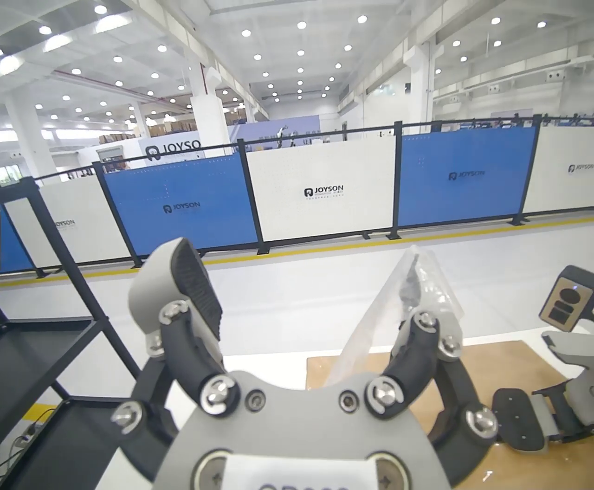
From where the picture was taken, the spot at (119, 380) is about 1.19 metres away.
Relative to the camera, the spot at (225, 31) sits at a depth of 3.47 metres.
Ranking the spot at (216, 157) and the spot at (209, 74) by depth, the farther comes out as the spot at (209, 74).
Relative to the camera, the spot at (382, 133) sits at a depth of 2.11 metres.
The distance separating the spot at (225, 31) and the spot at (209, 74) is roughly 0.72 metres.
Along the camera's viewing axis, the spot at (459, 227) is 2.55 metres out.
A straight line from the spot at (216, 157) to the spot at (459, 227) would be 2.78 metres long.
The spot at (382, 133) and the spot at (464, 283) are 1.52 metres apart.
